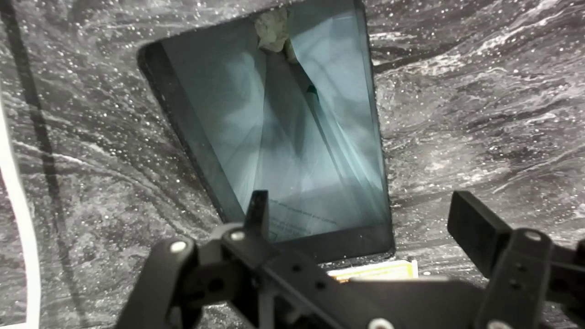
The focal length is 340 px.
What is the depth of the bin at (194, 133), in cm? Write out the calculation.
Real size ≈ 14.6 cm
Edges: (186, 152), (379, 125)
Apparent size = sqrt((379 - 186)^2 + (152 - 125)^2) = 195 px
Depth = focal length * real size / apparent size = 340 * 14.6 / 195 = 25.5 cm
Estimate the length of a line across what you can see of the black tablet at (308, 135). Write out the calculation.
Real size ≈ 14.6 cm
Edges: (185, 151), (379, 126)
Apparent size = sqrt((379 - 185)^2 + (151 - 126)^2) = 196 px
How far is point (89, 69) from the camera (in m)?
0.217
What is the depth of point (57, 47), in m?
0.209
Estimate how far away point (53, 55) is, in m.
0.211
